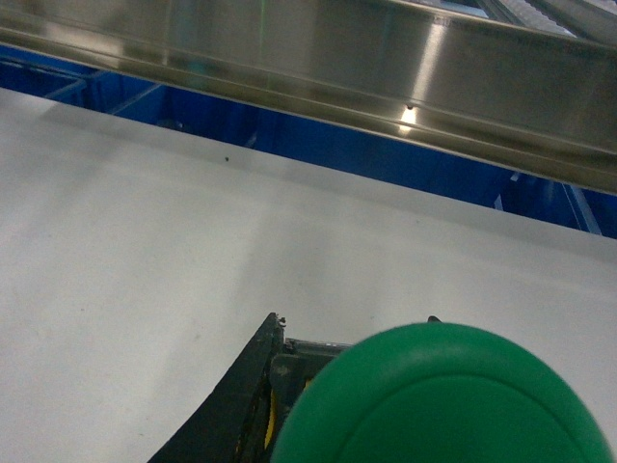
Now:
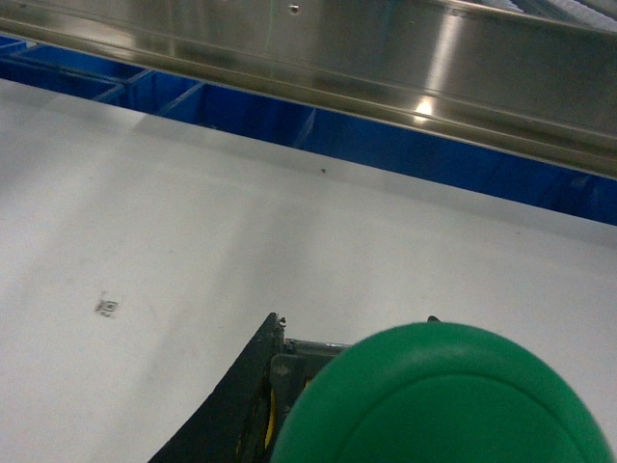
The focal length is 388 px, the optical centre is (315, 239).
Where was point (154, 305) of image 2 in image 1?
[26, 290]
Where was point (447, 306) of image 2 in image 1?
[336, 293]
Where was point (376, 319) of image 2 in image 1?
[257, 306]
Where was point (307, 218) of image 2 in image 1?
[206, 206]
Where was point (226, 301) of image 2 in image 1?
[102, 287]
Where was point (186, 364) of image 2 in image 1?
[45, 348]
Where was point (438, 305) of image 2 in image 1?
[325, 292]
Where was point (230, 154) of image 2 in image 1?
[141, 144]
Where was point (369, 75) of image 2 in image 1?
[256, 60]
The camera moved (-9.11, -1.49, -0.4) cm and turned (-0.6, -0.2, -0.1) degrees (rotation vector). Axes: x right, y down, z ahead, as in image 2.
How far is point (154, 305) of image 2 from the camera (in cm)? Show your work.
Match in image 1: (26, 290)
Lens distortion: small
With the camera's turn undone = (26, 290) rotated by (0.6, 0.2, 0.1) degrees = (28, 285)
Shift in x = 28 − 154 = -126 px
Pixels from centre = 28 − 315 = -287 px
Depth = (focal length × move right − pixels from centre × move ahead) ÷ shift = (388 × (-9.11) − (-287) × (-0.4)) ÷ (-126) = (-3534.68 − 114.8) ÷ (-126) = -3649.48 ÷ (-126) = 29.0 cm
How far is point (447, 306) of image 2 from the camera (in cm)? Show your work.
Match in image 1: (336, 293)
Lens distortion: small
With the camera's turn undone = (336, 293) rotated by (0.6, 0.2, 0.1) degrees = (337, 289)
Shift in x = 337 − 447 = -110 px
Pixels from centre = 337 − 315 = 22 px
Depth = (focal length × move right − pixels from centre × move ahead) ÷ shift = (388 × (-9.11) − 22 × (-0.4)) ÷ (-110) = (-3534.68 − (-8.8)) ÷ (-110) = -3525.88 ÷ (-110) = 32.1 cm
